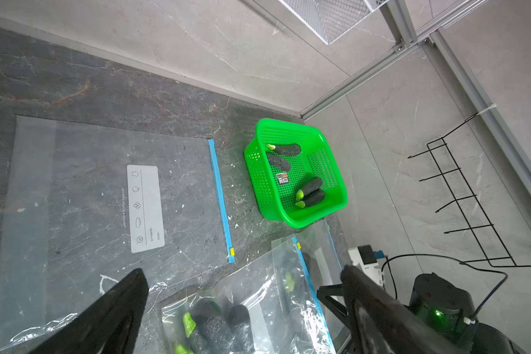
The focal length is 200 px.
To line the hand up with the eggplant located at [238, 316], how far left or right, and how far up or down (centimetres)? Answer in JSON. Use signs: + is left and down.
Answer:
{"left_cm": 1.2, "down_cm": 32.5}
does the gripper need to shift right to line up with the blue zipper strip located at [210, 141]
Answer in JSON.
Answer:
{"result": false}
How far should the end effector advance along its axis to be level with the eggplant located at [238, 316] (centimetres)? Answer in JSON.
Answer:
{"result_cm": 16.0}
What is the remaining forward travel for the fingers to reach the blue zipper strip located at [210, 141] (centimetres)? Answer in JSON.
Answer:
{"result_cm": 40.5}
